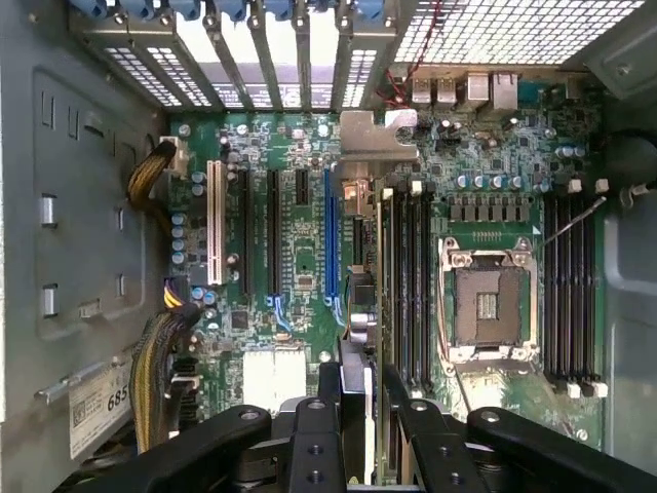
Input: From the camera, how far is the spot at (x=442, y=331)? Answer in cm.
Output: 29.6
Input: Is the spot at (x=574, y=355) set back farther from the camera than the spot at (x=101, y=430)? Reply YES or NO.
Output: YES.
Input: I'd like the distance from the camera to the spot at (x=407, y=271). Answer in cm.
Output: 29.4
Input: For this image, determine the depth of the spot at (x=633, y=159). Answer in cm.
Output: 27.3
